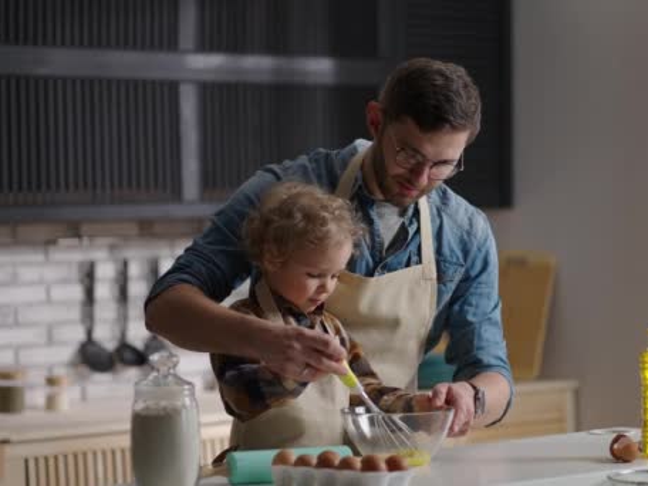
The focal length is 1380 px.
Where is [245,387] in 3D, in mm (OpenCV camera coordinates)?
(-150, 274, 2628)

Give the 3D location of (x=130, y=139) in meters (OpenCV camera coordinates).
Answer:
(-0.61, -0.32, 4.37)

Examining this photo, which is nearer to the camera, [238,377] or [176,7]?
[238,377]

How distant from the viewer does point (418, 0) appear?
191 inches

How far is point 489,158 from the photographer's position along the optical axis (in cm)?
508

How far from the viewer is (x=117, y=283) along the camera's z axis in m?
4.64

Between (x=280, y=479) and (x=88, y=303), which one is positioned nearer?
(x=280, y=479)

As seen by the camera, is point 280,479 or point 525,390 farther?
point 525,390

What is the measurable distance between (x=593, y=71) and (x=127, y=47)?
1607 millimetres

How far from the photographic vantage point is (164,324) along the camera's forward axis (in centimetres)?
261

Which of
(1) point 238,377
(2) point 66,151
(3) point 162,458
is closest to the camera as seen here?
(3) point 162,458

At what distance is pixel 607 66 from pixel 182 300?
256 centimetres

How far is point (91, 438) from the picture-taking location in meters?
3.99

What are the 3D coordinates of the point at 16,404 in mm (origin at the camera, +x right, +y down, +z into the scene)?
(-955, 501, 4317)

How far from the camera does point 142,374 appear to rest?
466 cm

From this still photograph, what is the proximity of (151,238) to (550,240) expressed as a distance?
142cm

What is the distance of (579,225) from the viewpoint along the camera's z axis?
481 centimetres

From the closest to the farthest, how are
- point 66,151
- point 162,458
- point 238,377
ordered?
point 162,458 < point 238,377 < point 66,151

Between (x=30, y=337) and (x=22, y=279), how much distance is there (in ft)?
0.63

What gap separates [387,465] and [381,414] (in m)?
0.21

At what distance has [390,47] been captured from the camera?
478 centimetres

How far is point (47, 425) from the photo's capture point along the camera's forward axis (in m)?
4.02

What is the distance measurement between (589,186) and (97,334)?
1.75 metres
